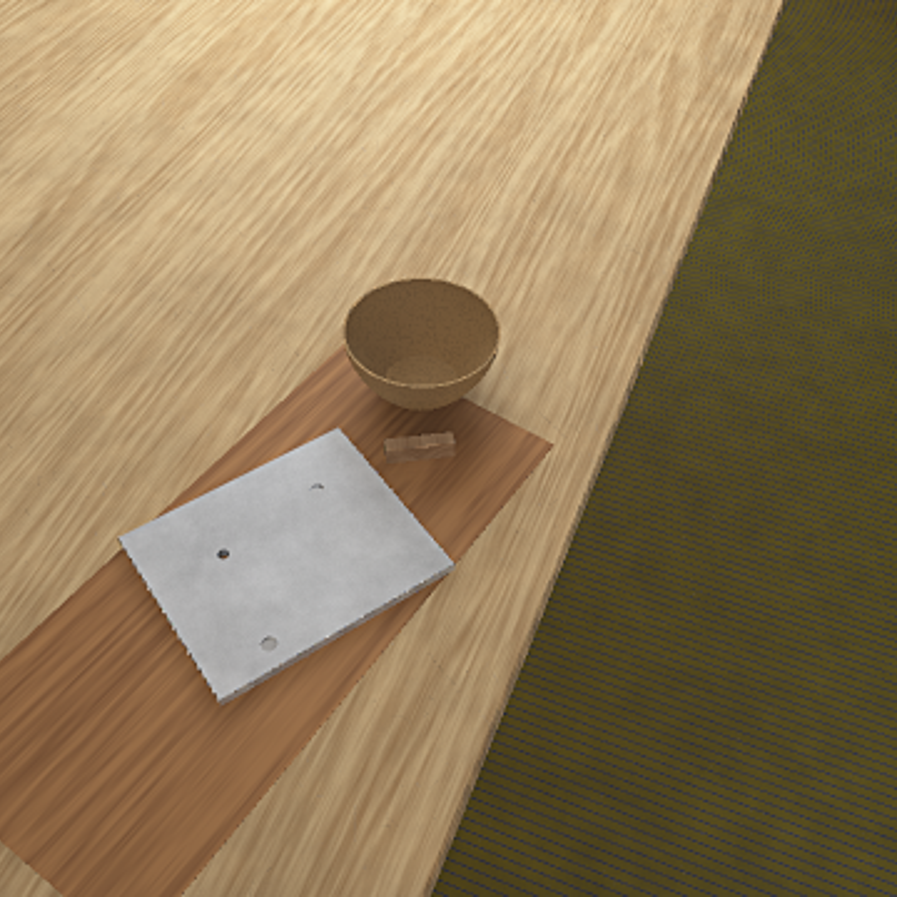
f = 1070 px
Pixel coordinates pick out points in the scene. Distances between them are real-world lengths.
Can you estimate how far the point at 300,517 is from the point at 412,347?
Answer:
196 mm
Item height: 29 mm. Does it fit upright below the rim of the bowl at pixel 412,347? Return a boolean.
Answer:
true
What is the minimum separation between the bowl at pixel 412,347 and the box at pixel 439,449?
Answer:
21 mm
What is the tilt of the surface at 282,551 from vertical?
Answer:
90 degrees
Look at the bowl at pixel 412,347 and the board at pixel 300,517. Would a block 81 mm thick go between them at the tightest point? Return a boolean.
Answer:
false
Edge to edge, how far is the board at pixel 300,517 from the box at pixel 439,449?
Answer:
14 mm
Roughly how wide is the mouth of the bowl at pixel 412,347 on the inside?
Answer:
122 mm
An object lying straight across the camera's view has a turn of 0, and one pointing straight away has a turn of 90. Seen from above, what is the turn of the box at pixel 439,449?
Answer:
9 degrees
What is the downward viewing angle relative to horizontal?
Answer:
50 degrees
